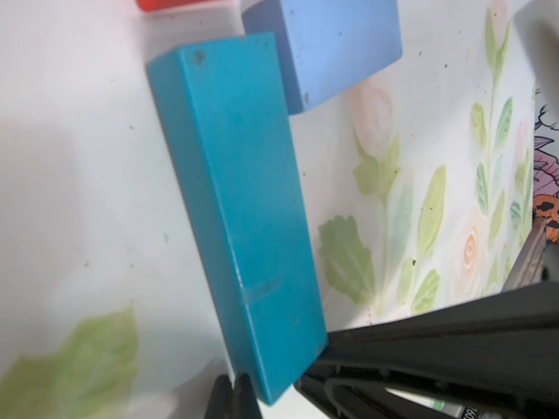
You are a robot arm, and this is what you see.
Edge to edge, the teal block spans 3.2 centimeters.
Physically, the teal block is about 9.0 centimeters in length.
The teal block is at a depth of 8.0 centimeters.
